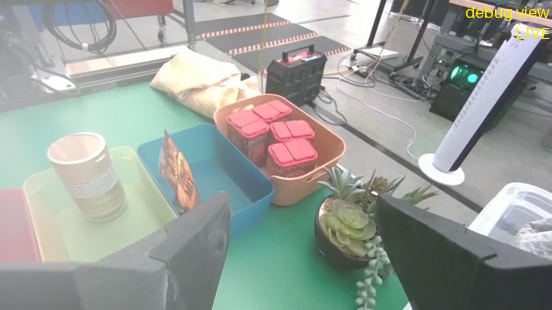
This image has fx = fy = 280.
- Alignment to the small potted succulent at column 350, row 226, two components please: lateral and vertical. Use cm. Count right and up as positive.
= 7.3, -13.6
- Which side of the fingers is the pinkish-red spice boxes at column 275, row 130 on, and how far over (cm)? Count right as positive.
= -1.6
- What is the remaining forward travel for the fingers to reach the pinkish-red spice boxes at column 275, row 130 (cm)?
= 32.8
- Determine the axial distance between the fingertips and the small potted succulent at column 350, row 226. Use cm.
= 18.5
